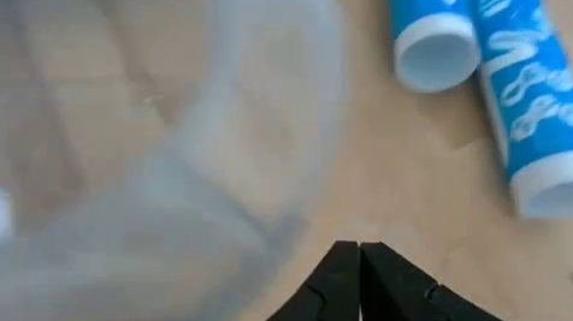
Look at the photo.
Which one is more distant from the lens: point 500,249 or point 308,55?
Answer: Point 308,55
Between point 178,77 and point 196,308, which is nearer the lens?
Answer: Point 196,308
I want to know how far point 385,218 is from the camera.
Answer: 0.199 metres
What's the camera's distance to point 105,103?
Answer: 0.217 metres
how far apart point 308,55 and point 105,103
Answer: 0.126 metres
